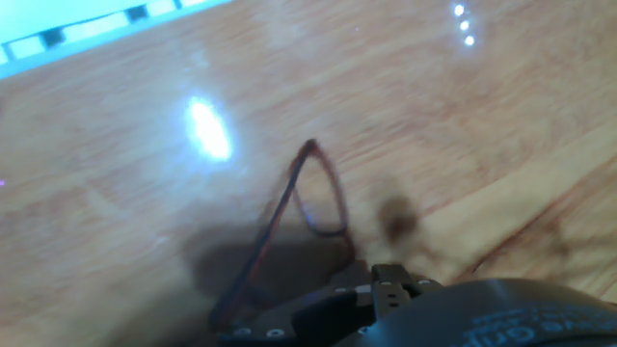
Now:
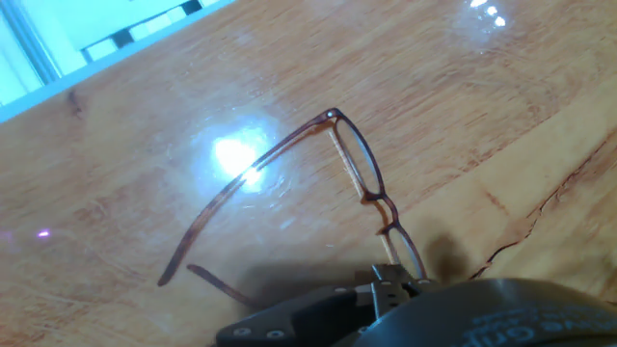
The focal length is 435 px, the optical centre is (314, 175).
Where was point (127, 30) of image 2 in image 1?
[60, 29]
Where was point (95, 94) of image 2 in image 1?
[17, 97]
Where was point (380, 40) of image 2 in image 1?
[339, 78]
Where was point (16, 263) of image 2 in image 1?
out of view
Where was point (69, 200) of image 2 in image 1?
out of view
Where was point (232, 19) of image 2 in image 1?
[183, 34]
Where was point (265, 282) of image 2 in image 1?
[181, 321]
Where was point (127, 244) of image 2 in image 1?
[33, 265]
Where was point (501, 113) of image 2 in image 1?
[450, 170]
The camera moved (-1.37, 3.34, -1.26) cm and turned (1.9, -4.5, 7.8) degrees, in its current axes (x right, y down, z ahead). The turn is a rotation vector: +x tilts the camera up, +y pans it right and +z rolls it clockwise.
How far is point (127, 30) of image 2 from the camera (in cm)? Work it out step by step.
In image 1: (60, 29)
Lens distortion: small
With the camera's turn undone = (60, 29) rotated by (-1.9, 4.5, -7.8) degrees = (91, 82)
Parallax in y = 82 - 30 = 52 px
Pixels from centre = 82 - 175 = -93 px
Depth = (focal length · move down - pixels from centre · move ahead) / parallax = (435 · 3.34 - (-93) · (-1.26)) / 52 = (1452.9 - 117.18) / 52 = 1335.72 / 52 = 25.7 cm
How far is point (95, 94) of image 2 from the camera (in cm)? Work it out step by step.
In image 1: (17, 97)
Lens distortion: small
With the camera's turn undone = (17, 97) rotated by (-1.9, 4.5, -7.8) degrees = (59, 152)
Parallax in y = 152 - 94 = 58 px
Pixels from centre = 152 - 175 = -23 px
Depth = (focal length · move down - pixels from centre · move ahead) / parallax = (435 · 3.34 - (-23) · (-1.26)) / 58 = (1452.9 - 28.98) / 58 = 1423.92 / 58 = 24.6 cm
